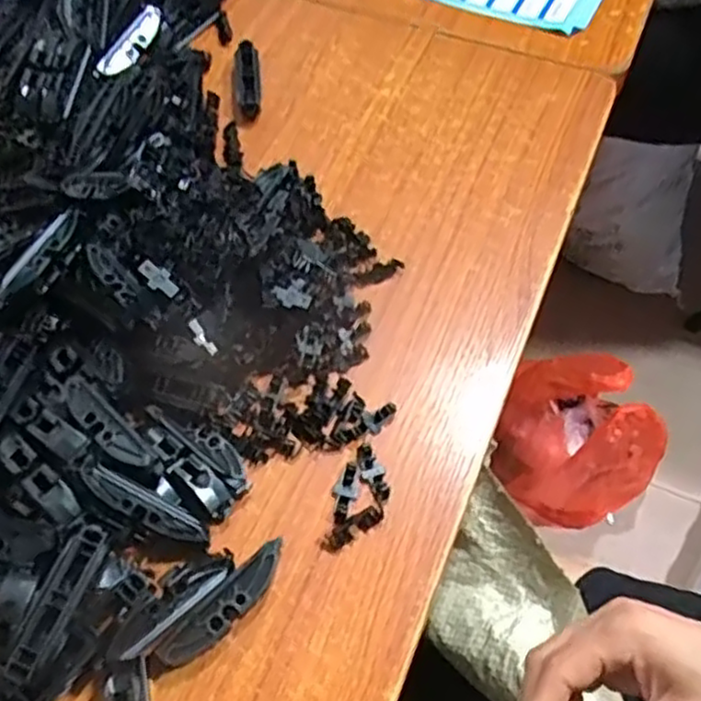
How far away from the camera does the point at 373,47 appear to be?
23.82 inches

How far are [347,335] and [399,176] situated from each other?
147 millimetres

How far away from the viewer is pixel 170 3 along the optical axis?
613 mm

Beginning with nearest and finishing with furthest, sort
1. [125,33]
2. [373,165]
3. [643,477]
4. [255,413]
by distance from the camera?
[255,413], [373,165], [125,33], [643,477]

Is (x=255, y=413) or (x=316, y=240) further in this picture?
(x=316, y=240)

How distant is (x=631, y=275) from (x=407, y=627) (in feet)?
3.065

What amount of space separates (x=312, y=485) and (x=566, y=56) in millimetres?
416

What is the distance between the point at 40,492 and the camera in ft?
1.229

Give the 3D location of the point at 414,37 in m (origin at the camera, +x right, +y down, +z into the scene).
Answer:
(0.054, -0.262, 0.605)

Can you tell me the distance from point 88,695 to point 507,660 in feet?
0.851

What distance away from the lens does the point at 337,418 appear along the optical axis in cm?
42.6

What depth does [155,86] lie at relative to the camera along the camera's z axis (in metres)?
0.523

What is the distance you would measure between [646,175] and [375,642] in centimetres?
84.9

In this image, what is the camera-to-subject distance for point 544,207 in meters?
0.504

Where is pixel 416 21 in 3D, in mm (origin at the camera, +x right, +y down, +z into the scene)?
(56, -279, 614)

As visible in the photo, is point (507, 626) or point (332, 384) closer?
point (332, 384)

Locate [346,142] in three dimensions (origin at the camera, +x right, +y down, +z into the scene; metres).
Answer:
(-0.003, -0.156, 0.540)

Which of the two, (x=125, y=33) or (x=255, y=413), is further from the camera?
(x=125, y=33)

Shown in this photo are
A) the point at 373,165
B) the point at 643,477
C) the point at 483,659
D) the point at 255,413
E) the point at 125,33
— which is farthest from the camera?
the point at 643,477

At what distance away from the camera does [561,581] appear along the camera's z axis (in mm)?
480

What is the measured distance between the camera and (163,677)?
360 millimetres

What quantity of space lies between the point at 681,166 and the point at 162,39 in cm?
74.8

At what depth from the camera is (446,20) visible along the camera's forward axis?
614mm
